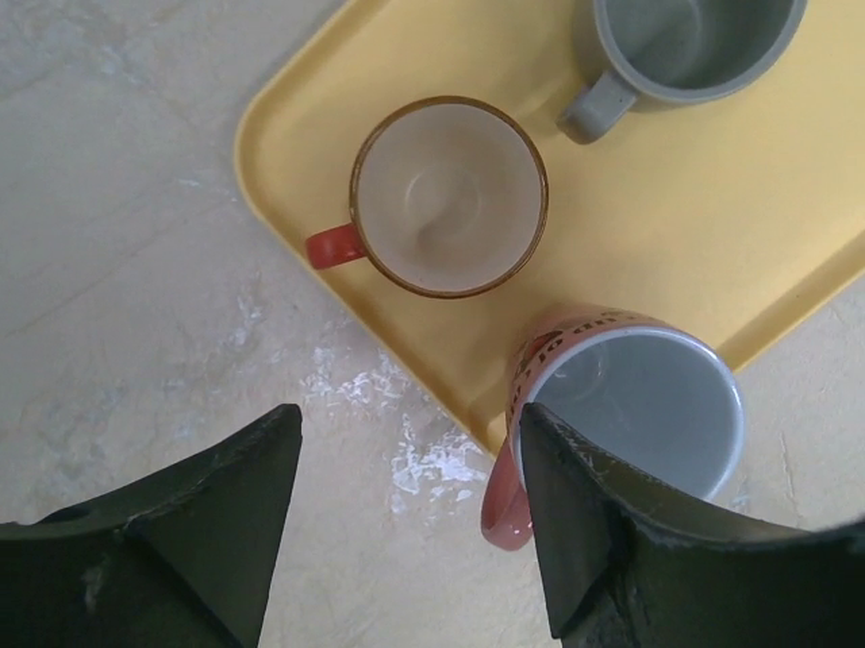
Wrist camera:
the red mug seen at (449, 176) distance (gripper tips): 0.117 metres
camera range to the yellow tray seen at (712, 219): 0.228 metres
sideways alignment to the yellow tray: right 0.129 metres
